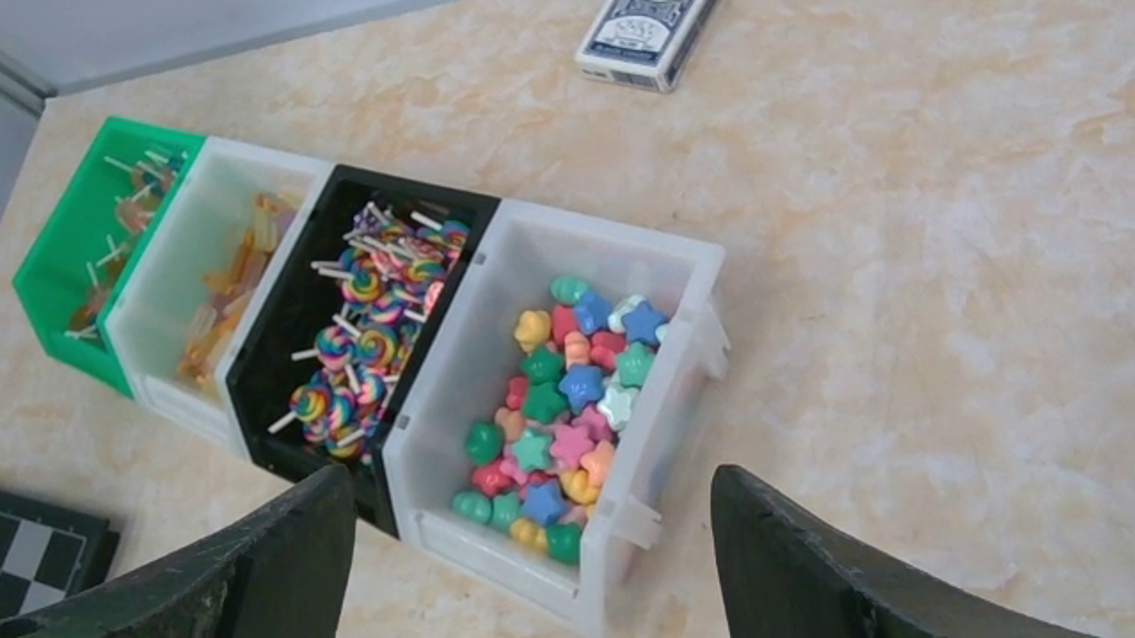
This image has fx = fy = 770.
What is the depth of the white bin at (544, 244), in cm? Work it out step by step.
Real size ≈ 18.4 cm
Edge pixels: (479, 577), (646, 229)
Size in pixels = √((646 - 479)² + (577 - 229)²) = 386 px
Distance from the camera = focal length · real size / size in pixels = 770 · 18.4 / 386 = 36.7 cm
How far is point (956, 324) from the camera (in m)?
0.36
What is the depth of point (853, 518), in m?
0.35
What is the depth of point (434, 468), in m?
0.39
